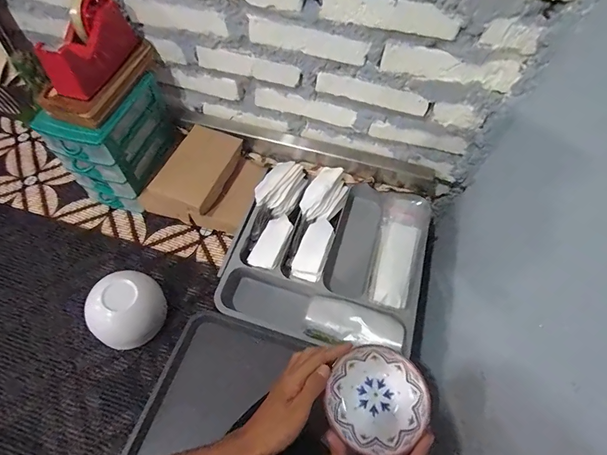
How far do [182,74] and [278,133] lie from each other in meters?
0.220

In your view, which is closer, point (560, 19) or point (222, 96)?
point (560, 19)

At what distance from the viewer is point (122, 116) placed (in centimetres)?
61.1

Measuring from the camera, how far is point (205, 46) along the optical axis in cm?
61.3

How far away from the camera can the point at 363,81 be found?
1.933 feet

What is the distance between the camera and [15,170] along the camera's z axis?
790 mm

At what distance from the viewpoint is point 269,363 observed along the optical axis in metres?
0.573

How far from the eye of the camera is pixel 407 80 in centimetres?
56.7

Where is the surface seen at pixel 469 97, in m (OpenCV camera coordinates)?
(0.253, -0.199, 0.549)

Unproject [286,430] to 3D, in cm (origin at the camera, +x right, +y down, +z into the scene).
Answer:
(-1.9, 21.7, 37.6)

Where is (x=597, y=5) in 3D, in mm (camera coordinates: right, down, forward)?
(330, -250, 410)

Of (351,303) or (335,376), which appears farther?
(351,303)

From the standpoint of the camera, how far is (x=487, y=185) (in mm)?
647

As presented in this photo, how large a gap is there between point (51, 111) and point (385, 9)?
54.9 centimetres

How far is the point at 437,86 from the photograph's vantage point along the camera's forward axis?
1.837 feet

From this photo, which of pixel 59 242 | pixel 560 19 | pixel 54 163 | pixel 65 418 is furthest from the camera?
pixel 54 163

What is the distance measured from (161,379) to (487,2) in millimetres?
702

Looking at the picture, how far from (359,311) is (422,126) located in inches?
13.43

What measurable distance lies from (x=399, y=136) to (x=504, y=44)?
21.4cm

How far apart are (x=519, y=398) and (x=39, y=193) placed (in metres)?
0.931

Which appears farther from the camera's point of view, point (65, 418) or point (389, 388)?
point (65, 418)

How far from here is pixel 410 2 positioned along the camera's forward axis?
47.5 cm

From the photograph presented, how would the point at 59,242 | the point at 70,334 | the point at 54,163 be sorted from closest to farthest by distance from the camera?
the point at 70,334 → the point at 59,242 → the point at 54,163
